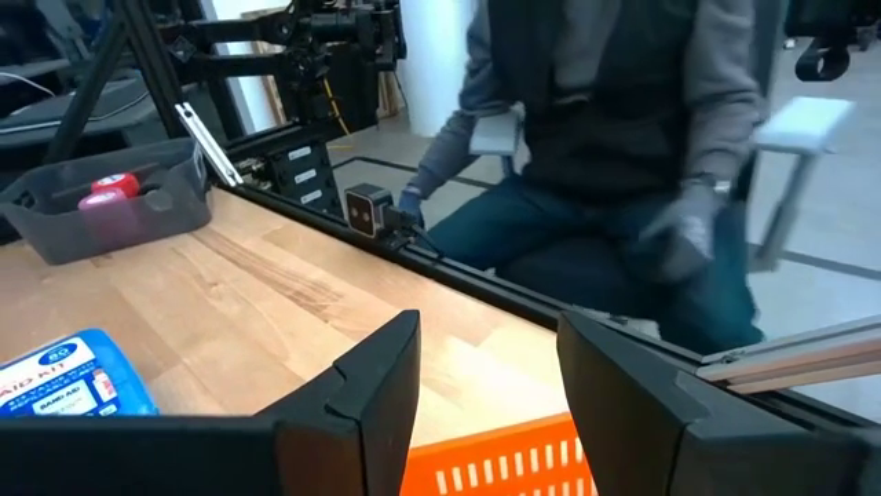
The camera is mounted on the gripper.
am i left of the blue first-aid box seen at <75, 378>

No

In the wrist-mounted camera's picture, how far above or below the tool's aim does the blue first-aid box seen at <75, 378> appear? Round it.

Down: 12 cm

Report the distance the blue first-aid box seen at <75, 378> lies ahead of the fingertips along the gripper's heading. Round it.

14 cm

